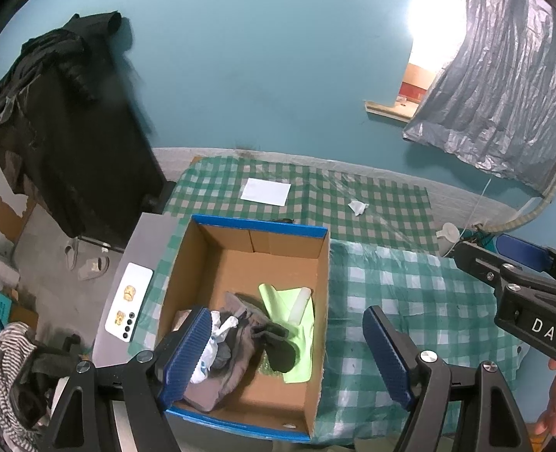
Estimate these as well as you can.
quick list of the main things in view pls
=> open box with clothes, checked cloth, white remote-like device, dark garment, silvery sheet, gripper, cables
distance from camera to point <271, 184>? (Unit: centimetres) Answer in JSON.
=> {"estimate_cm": 101.1}
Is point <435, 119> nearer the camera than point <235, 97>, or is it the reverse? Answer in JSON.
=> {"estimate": "point <435, 119>"}
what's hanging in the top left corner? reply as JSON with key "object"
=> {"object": "dark garment"}
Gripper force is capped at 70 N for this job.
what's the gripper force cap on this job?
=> The gripper force cap is 70 N.
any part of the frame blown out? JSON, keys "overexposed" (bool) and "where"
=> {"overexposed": true, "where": "top right, by the silvery sheet"}
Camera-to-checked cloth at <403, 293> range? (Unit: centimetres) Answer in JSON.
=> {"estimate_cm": 41.2}
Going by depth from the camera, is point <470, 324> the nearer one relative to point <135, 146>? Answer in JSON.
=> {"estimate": true}
